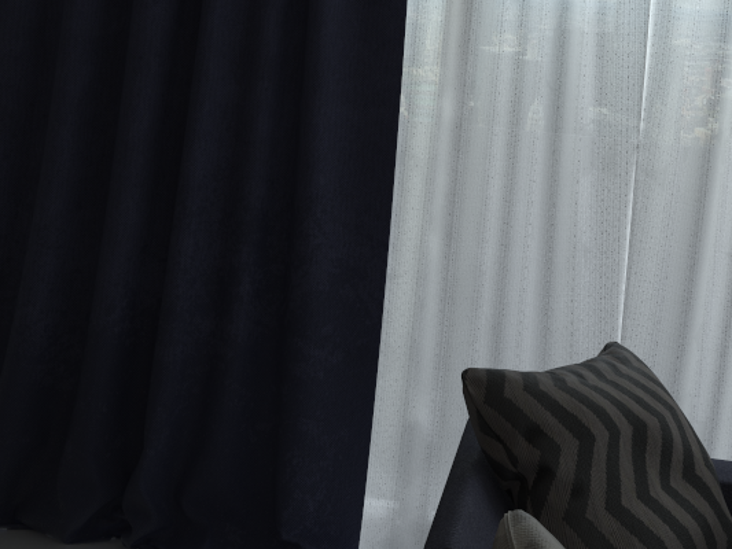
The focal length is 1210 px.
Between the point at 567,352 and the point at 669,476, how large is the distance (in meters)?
0.94

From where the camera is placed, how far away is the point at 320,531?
319 cm

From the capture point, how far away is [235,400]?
316 centimetres

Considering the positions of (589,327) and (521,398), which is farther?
(589,327)

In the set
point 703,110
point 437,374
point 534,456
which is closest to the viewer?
point 534,456

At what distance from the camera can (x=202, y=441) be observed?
3.20 meters

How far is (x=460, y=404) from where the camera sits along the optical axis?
3158 mm

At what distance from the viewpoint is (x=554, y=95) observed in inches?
117

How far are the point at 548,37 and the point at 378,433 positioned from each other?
1.10 metres

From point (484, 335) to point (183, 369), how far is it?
0.76 metres

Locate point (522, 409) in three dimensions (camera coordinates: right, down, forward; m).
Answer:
(0.26, 0.22, 2.02)

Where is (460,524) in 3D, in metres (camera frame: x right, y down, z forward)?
(0.13, 0.34, 1.73)

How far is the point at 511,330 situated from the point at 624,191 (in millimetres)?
450

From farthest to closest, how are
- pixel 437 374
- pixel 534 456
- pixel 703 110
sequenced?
pixel 437 374 → pixel 703 110 → pixel 534 456

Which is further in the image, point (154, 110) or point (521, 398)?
point (154, 110)

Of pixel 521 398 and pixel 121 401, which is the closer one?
pixel 521 398

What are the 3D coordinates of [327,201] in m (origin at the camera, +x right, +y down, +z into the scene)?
(-0.10, -0.18, 3.05)

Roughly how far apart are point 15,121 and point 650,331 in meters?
1.71

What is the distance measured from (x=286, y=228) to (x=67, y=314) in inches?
24.3

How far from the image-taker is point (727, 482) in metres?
2.41

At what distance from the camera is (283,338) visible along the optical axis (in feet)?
10.3

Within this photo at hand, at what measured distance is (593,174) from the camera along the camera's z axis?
3.01 meters

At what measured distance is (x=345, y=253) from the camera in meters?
3.08
